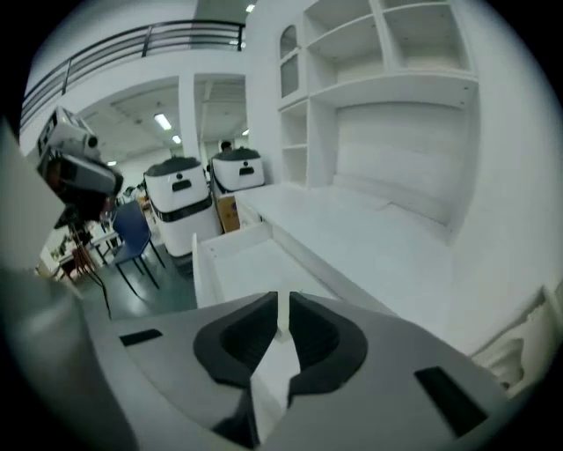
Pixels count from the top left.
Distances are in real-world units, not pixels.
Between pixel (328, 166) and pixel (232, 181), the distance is 38.5 inches.
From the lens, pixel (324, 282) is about 14.3 inches away.
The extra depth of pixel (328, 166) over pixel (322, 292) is 17.0 inches.
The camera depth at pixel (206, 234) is 48.4 inches.
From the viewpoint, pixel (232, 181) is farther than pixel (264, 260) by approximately 33.4 inches.
